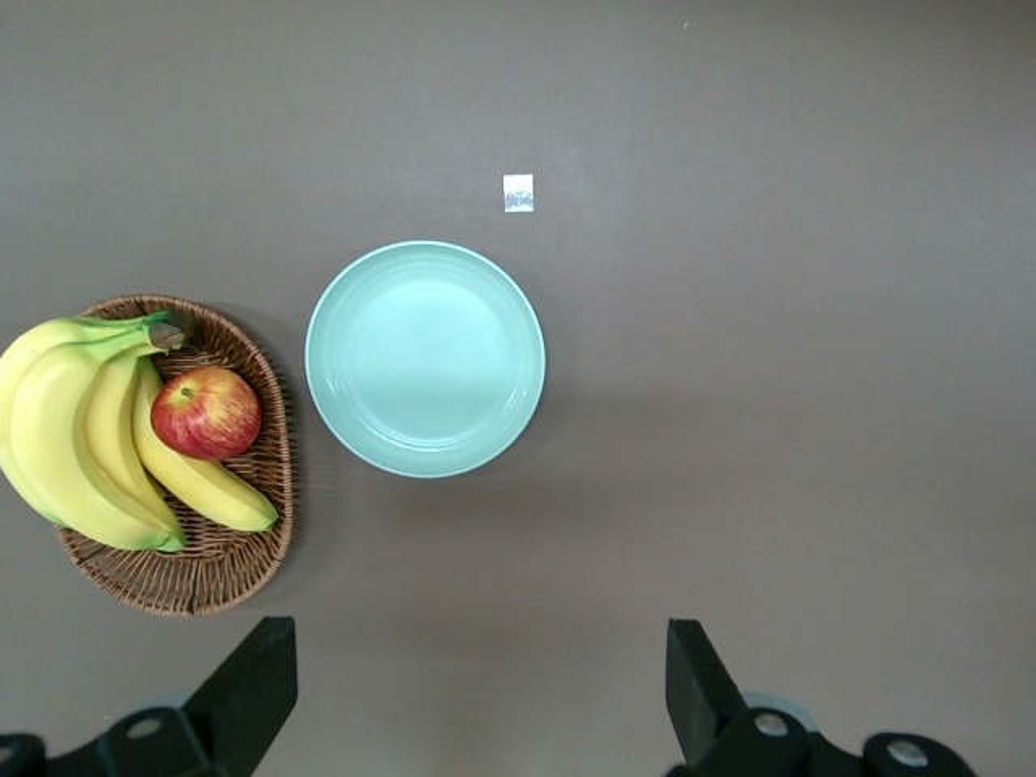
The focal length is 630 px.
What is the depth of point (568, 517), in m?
0.57
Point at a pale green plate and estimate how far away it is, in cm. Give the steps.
Pixel: (424, 361)
Edges: (305, 360), (546, 360)
Size in the image = 546 - 305 = 241 px
True size ≈ 19.9 cm
Distance = focal length · true size / size in the image = 630 · 19.9 / 241 = 52.0 cm
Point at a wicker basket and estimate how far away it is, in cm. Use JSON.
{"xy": [211, 583], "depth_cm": 55.6}
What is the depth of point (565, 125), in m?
0.51
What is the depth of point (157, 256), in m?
0.52
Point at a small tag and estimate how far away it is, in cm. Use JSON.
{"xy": [518, 193], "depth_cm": 51.9}
